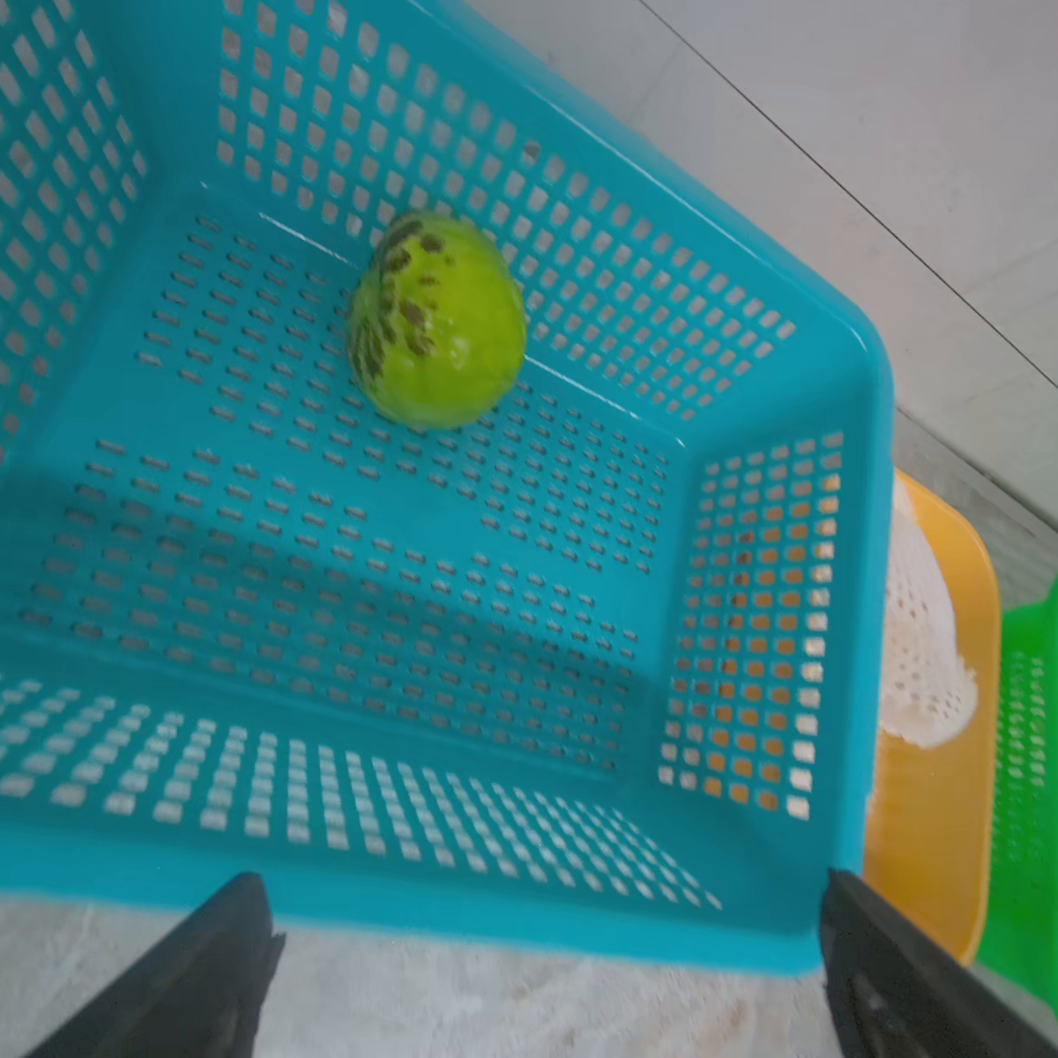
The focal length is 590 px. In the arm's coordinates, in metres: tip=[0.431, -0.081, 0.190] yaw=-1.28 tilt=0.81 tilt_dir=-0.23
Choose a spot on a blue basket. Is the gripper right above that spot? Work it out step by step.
Blue basket: at (316, 879)
Where the gripper would land: (391, 792)
Offset right in the image ≈ -0.026 m
Offset up in the image ≈ -0.011 m
Image right, in the arm's axes = (cos(yaw), sin(yaw)) = (cos(-1.28), sin(-1.28)) = (0.287, -0.958)
Image up, in the arm's axes = (-sin(yaw), cos(yaw)) = (0.958, 0.287)
Move = offset right × image right + offset up × image up = -0.026 × (0.287, -0.958) + (-0.011) × (0.958, 0.287) = (-0.018, 0.022) m
Target = tip + move = (0.431, -0.081) + (-0.018, 0.022) = (0.413, -0.059) m
Length of the move = √((-0.018)² + 0.022²) = 0.028 m
Lined up (within 0.02 m)? 0.028 ≥ 0.02, so no
